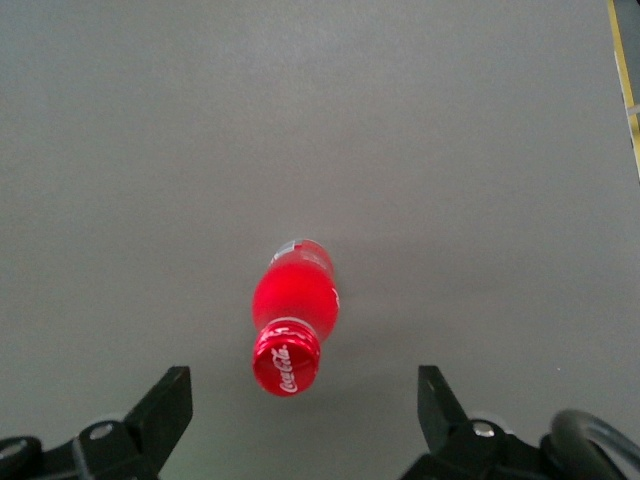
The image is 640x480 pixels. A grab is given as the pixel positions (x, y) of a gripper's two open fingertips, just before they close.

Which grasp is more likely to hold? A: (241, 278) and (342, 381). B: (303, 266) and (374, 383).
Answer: A

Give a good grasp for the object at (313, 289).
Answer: [[237, 317], [349, 326]]

